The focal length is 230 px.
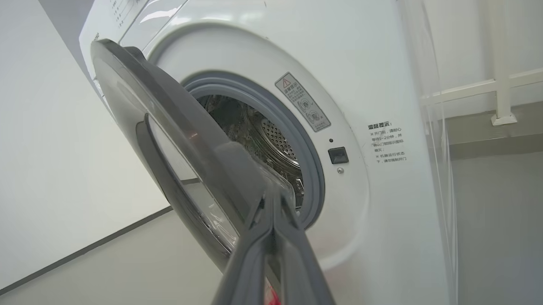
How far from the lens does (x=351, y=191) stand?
0.986ft

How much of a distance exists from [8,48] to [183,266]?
65.60 inches

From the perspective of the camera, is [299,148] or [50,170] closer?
[299,148]

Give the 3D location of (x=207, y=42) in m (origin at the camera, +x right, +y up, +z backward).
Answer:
(-0.086, 0.148, -0.303)

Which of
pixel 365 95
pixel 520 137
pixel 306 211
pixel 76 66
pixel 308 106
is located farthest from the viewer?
pixel 76 66

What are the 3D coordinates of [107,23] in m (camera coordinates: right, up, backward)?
(-0.298, 0.235, -0.399)

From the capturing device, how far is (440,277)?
273 mm

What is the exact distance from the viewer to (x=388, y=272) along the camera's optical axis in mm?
315

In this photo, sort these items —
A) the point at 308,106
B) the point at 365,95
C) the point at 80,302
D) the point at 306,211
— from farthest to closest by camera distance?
the point at 80,302
the point at 306,211
the point at 308,106
the point at 365,95

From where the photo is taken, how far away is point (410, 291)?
1.019 feet

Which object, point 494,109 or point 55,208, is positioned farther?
point 55,208

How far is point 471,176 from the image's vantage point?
2.424 ft

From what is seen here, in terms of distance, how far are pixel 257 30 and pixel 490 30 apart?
2.776 ft

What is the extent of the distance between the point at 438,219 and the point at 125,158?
1.743 m

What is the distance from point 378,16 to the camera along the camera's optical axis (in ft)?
0.599

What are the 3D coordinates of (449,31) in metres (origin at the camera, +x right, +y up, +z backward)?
(0.586, 0.399, -0.754)

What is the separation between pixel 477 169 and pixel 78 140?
82.00 inches

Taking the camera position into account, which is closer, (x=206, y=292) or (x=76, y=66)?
(x=206, y=292)

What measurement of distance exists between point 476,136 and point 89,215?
222.1cm

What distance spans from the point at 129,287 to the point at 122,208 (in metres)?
0.811

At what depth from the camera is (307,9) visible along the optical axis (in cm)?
20.5

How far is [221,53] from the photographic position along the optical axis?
0.983ft

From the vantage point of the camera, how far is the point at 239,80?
30.3 centimetres
